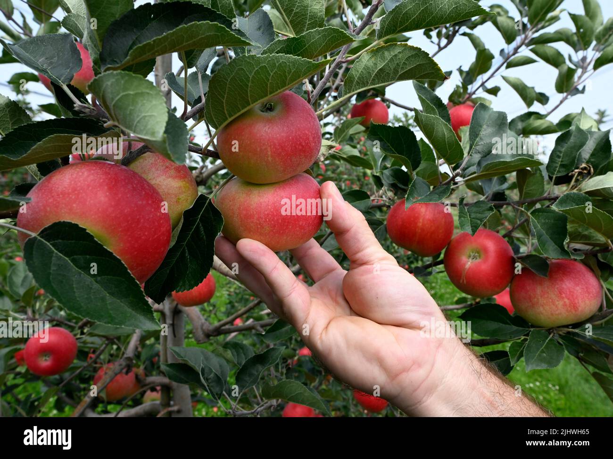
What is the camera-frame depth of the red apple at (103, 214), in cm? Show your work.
Edges: (33, 186), (169, 247)
Real span parallel to the image plane ≈ 8.4 cm
Span in pixels = √((169 - 33)² + (247 - 186)²) = 149 px
Focal length ≈ 450 px
Distance = focal length · real span / span in pixels = 450 · 8.4 / 149 = 25.4 cm
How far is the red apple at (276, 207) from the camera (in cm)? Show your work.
Edges: (214, 204), (322, 204)
Real span parallel to the image plane ≈ 8.3 cm
Span in pixels = 322 - 214 = 108 px
Distance = focal length · real span / span in pixels = 450 · 8.3 / 108 = 34.6 cm
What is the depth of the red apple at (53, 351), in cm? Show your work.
Edges: (23, 351), (77, 351)
Real span parallel to the image plane ≈ 8.2 cm
Span in pixels = 77 - 23 = 54 px
Distance = focal length · real span / span in pixels = 450 · 8.2 / 54 = 68.3 cm
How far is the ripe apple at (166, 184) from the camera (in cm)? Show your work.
Edges: (134, 160), (179, 222)
Real span parallel to the image plane ≈ 5.4 cm
Span in pixels = √((179 - 134)² + (222 - 160)²) = 77 px
Distance = focal length · real span / span in pixels = 450 · 5.4 / 77 = 31.6 cm
